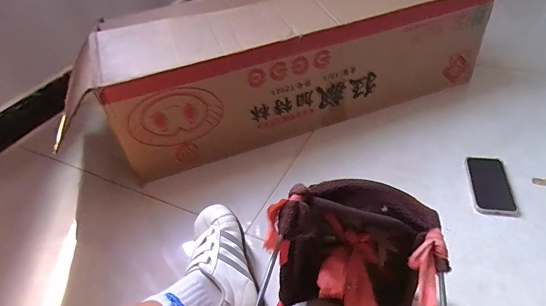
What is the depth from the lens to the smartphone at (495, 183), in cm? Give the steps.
Edges: (485, 157), (498, 215)
Actual span across the line of sight ≈ 12.1 cm
Span in pixels = √((498 - 485)² + (215 - 157)²) = 59 px
Focal length ≈ 370 px
Distance from the camera = focal length · actual span / span in pixels = 370 · 12.1 / 59 = 75.9 cm
